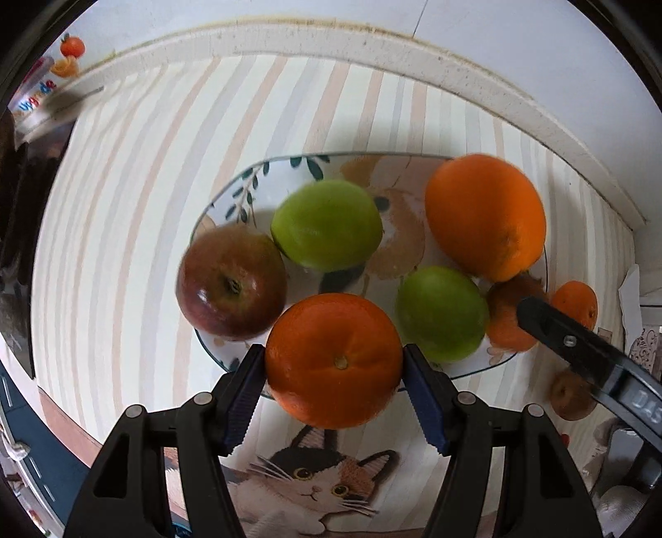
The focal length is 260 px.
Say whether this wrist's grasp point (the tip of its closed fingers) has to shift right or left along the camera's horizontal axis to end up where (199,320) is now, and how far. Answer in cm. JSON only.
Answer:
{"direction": "left", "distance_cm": 6.5}

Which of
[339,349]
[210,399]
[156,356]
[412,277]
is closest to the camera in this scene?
[210,399]

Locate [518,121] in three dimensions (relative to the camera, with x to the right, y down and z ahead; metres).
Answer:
(0.209, -0.178, 0.184)

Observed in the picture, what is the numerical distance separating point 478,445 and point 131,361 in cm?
24.6

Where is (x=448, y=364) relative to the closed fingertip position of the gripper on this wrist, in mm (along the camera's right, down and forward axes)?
(80, 23, 25)

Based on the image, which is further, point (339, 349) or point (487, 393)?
point (487, 393)

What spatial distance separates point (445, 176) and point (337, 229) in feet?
0.23

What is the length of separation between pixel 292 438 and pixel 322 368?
0.395ft

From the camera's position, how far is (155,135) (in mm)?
170

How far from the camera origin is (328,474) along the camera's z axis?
0.553 ft

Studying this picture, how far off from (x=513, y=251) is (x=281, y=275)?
0.12 m

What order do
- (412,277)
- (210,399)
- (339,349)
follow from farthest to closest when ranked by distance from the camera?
(412,277) → (339,349) → (210,399)

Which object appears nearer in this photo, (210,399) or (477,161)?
(210,399)

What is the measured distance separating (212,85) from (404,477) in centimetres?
41.5

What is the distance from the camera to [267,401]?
0.17m

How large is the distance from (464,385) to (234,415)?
181mm

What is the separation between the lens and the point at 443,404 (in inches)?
2.80

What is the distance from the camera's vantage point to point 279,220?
0.13m

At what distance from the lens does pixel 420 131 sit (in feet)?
0.60

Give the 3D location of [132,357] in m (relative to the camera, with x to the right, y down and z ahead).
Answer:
(-0.174, 0.067, 0.163)

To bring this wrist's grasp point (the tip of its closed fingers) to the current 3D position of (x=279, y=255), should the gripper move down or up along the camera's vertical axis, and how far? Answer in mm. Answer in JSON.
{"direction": "up", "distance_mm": 48}

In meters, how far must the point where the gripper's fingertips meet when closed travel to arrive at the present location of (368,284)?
0.06

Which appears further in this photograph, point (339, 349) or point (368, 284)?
point (368, 284)

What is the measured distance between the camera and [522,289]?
0.13 m

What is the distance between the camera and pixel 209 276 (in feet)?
0.35

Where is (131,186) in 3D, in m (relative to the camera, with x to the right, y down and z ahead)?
(-0.186, -0.088, 0.168)

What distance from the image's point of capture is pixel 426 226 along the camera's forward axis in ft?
0.57
